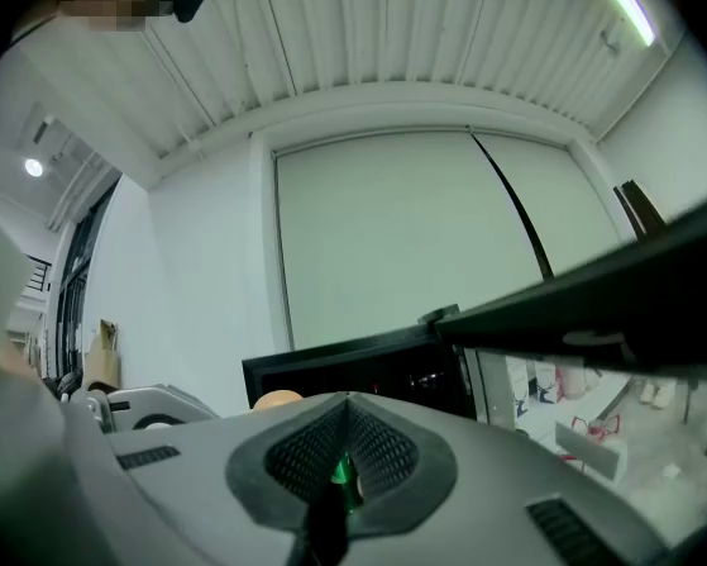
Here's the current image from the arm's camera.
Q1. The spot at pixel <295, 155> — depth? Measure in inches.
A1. 53.9 inches

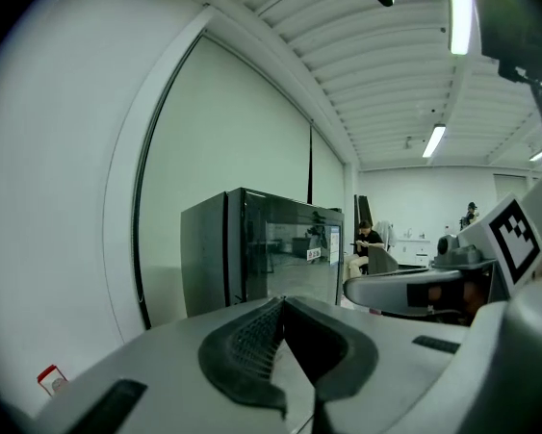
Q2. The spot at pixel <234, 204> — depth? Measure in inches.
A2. 7.5 inches

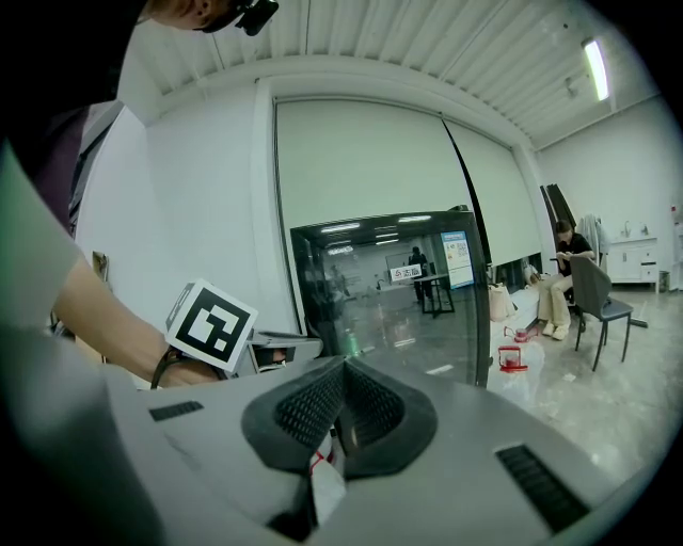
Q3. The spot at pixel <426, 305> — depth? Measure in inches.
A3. 11.1 inches

